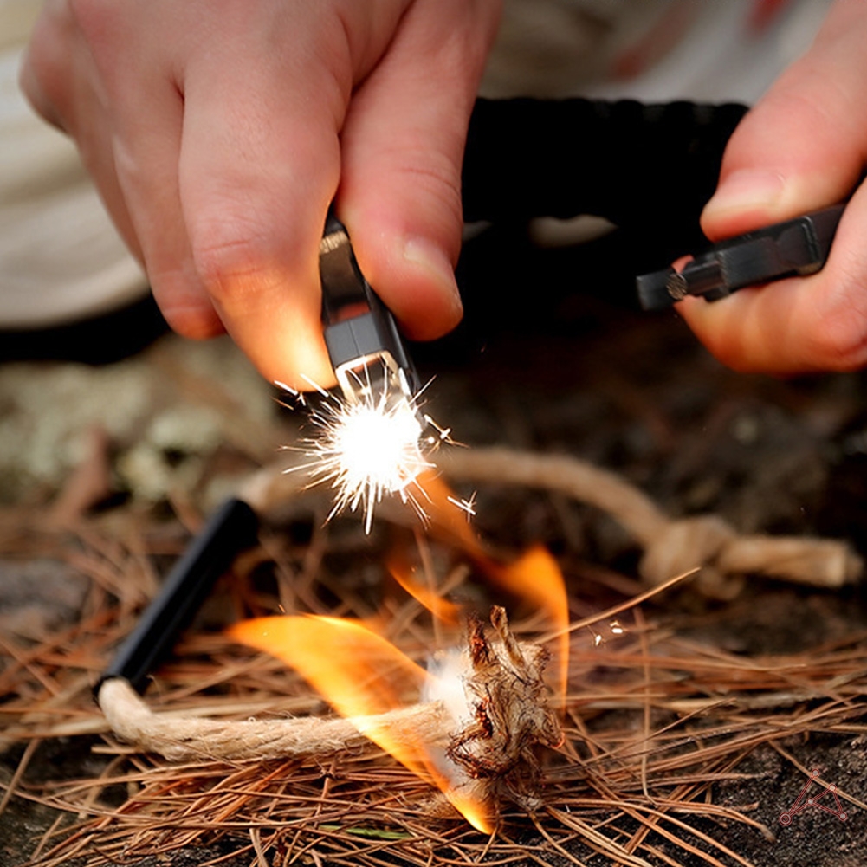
1. I want to know how far the spot at pixel column 150, row 650 is from the camera. Use cm. Just the number.
27.9
2. In this picture, how far from the camera is the black fire starter rod at column 182, row 593? Use cm. Just the number.
28.9
3. Please report the distance between the lens and the black plastic buckle at column 747, row 260. Use cm. Just the number.
26.0
4. How much distance separates the camera from the spot at pixel column 286, row 74? Use cm. Just the number.
24.6
